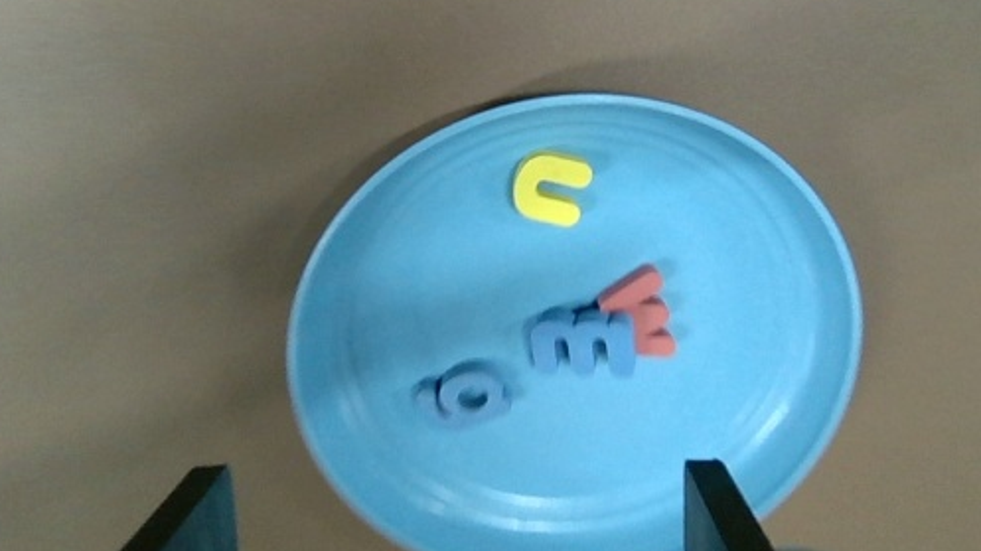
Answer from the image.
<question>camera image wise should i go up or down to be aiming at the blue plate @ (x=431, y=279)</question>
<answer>up</answer>
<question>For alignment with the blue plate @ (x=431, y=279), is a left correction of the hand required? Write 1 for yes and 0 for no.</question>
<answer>1</answer>
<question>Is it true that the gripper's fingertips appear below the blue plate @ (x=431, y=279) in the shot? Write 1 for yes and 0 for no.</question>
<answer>1</answer>
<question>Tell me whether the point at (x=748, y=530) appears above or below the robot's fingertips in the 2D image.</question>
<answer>below</answer>
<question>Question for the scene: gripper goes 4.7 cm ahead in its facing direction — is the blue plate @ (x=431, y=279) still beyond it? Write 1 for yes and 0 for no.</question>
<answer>1</answer>
